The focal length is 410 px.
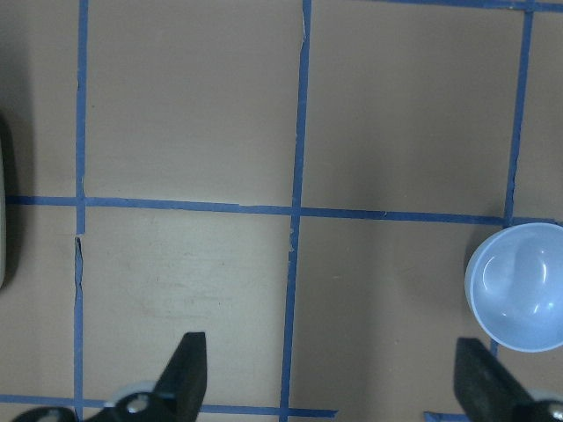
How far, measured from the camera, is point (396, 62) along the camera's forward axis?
1.475 feet

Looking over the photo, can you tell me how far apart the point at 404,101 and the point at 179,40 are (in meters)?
0.256

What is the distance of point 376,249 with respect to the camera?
1.539 ft

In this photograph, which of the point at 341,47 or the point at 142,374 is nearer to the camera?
the point at 341,47

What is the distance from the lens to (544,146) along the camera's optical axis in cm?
45.9

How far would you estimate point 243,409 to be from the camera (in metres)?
0.487

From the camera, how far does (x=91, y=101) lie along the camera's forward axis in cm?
45.3

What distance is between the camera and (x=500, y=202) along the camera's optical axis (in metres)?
0.466

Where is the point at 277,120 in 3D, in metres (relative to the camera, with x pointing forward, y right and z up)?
(0.455, -0.007, 0.103)

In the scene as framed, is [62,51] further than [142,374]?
No

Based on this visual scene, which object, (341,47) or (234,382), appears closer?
(341,47)

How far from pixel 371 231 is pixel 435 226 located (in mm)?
74

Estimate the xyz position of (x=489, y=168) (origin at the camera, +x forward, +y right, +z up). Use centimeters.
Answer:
(46.1, 23.3, 5.0)

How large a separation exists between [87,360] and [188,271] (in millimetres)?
163

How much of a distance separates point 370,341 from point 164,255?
0.856ft

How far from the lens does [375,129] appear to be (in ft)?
1.498

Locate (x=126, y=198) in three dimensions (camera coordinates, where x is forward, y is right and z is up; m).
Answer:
(0.463, -0.179, 0.016)

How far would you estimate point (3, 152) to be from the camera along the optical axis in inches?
18.00

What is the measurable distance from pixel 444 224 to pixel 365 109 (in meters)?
0.160

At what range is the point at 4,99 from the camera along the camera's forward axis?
45.3 cm

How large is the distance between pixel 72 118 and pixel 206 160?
0.511ft
